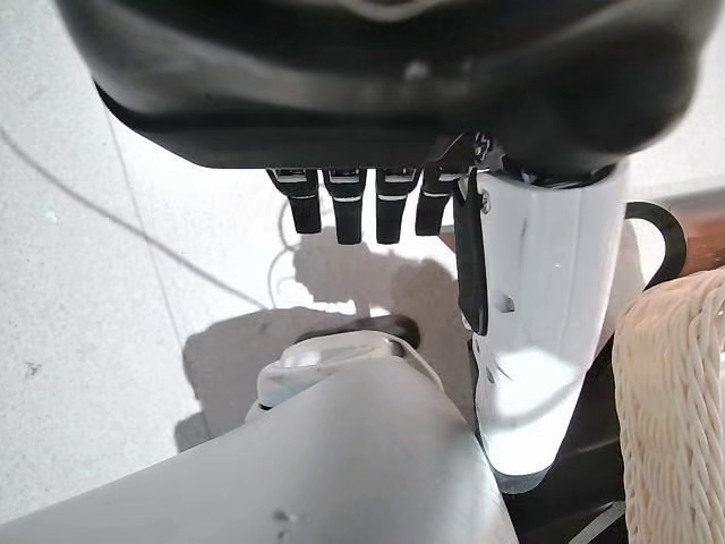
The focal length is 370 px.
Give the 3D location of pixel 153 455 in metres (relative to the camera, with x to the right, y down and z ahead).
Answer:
(-0.289, 0.250, 0.485)

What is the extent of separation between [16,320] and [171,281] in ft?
0.657

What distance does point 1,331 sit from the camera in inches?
18.57

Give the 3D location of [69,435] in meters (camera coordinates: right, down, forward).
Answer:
(-0.394, 0.221, 0.477)

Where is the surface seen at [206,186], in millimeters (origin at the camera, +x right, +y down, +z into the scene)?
(-225, -107, 499)

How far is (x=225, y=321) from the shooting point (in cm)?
49.6

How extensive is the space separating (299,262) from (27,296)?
35.0cm

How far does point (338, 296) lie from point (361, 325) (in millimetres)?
53

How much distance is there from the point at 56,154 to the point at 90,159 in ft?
0.140

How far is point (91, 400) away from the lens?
47.9 centimetres

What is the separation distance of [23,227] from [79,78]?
20.9cm

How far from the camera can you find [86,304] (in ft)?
1.572

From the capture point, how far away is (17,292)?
0.473m

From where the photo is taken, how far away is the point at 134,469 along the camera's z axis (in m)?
0.482

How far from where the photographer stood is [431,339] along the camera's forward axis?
1.735 ft

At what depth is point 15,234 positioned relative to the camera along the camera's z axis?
0.473 meters

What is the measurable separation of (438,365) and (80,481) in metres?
0.498

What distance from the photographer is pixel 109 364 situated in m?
0.481
